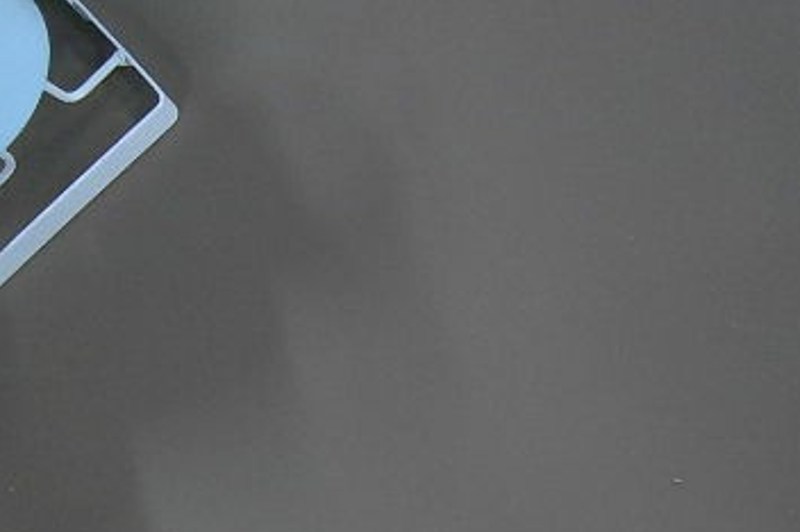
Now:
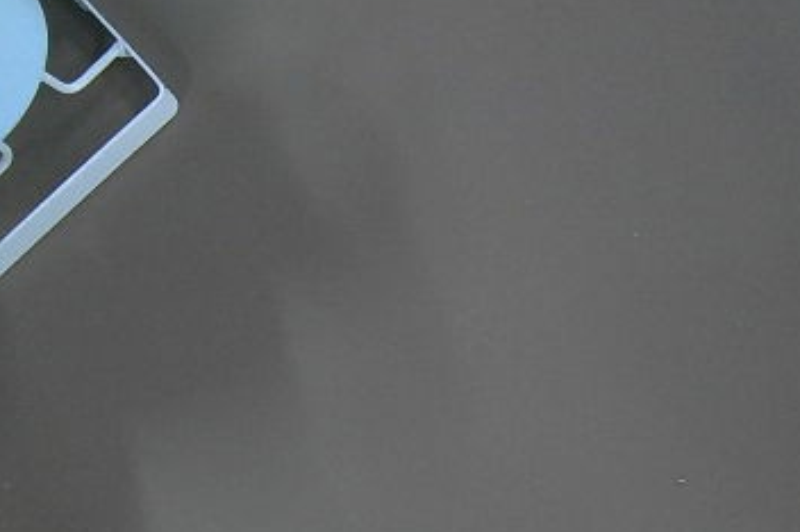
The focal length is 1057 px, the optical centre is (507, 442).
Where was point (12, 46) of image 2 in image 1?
[14, 56]
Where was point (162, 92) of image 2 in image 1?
[163, 100]
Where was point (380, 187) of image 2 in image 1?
[378, 192]
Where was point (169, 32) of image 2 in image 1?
[169, 41]
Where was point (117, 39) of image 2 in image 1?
[117, 48]
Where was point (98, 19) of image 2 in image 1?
[99, 29]
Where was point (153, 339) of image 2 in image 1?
[154, 344]
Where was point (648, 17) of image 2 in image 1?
[642, 22]
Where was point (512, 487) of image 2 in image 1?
[510, 488]
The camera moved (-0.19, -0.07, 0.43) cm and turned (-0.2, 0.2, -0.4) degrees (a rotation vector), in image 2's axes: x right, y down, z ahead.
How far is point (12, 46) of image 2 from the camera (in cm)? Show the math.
Match in image 1: (14, 56)
Lens distortion: small
With the camera's turn undone = (14, 56) rotated by (0.2, -0.2, 0.4) degrees = (12, 48)
Disparity in y = 48 − 46 = 2 px, too small to triangulate
Estimated depth ≈ 29.8 cm
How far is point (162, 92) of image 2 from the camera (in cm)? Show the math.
Match in image 1: (163, 100)
Lens distortion: small
With the camera's turn undone = (163, 100) rotated by (0.2, -0.2, 0.4) degrees = (161, 93)
Disparity in x = 161 − 162 = -1 px, too small to triangulate
Estimated depth ≈ 38.3 cm
